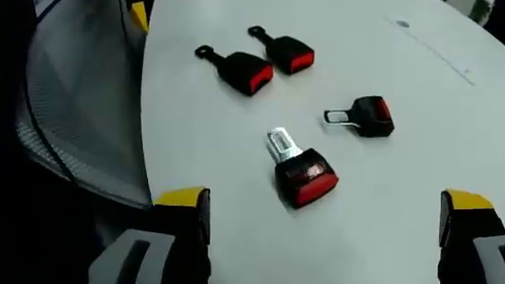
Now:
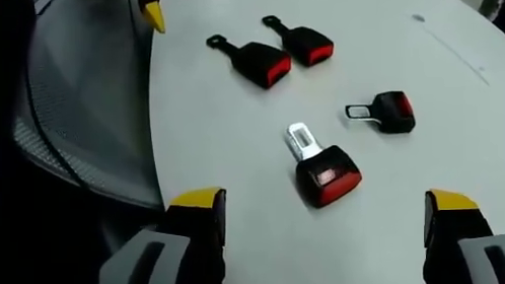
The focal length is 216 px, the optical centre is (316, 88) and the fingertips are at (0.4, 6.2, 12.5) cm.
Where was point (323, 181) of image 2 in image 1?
[300, 182]
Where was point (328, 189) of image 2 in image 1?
[304, 190]
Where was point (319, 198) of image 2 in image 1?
[297, 199]
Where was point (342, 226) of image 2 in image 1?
[321, 226]
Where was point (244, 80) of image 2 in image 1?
[229, 88]
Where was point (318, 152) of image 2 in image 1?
[296, 155]
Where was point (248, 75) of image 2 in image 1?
[233, 83]
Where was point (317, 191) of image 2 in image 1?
[295, 192]
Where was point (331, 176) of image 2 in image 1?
[307, 178]
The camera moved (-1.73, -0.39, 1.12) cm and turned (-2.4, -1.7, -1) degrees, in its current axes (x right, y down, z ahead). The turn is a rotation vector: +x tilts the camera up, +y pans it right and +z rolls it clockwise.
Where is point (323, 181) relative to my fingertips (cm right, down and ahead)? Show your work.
Match in image 1: (300, 182)
Lens distortion: too large to triangulate
Depth: about 17.5 cm
Right of the camera: about 0.6 cm
Down from the camera: about 8.1 cm
From the fingertips = (right, down, depth) - fingertips = (0.6, 8.1, 17.5) - (0.4, 6.2, 12.5) = (0.2, 1.9, 5.0) cm
Between the fingers? no
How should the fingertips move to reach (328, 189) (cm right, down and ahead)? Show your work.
Match in image 1: (304, 190)
Lens distortion: too large to triangulate
Depth: about 17.2 cm
Right of the camera: about 1.0 cm
Down from the camera: about 8.8 cm
From the fingertips = (right, down, depth) - fingertips = (1.0, 8.8, 17.2) - (0.4, 6.2, 12.5) = (0.6, 2.6, 4.7) cm
Between the fingers? no
